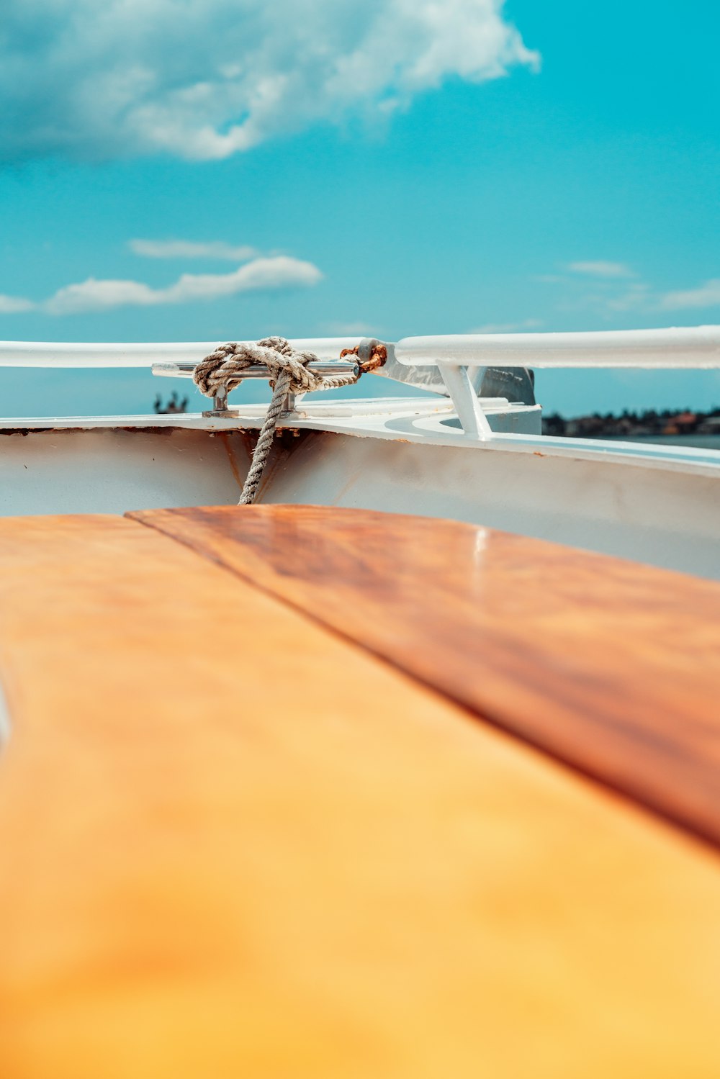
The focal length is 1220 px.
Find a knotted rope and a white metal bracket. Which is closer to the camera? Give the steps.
Knotted rope: pixel (280, 381), depth ~ 169.9 cm
White metal bracket: pixel (465, 402), depth ~ 149.5 cm
Comparison: 149.5 < 169.9
Answer: white metal bracket
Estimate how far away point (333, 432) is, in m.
1.681
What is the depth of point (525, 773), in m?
0.630
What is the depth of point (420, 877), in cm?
60.5
